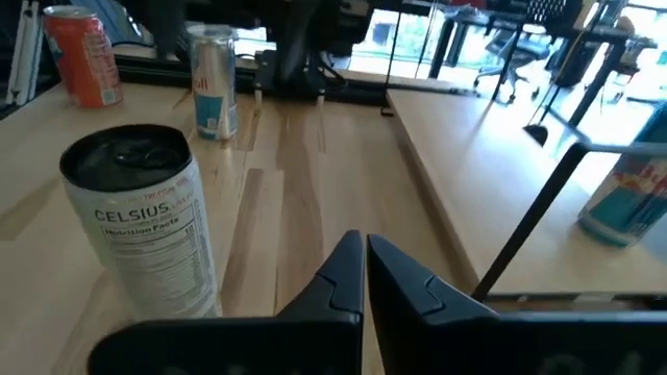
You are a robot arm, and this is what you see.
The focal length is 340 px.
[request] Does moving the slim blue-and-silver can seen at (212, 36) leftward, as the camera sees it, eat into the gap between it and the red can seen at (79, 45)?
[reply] yes
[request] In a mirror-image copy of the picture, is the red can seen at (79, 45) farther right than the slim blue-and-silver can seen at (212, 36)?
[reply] yes
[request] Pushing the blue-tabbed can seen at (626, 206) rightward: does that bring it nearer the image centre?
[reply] no
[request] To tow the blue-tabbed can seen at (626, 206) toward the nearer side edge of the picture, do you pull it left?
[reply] no
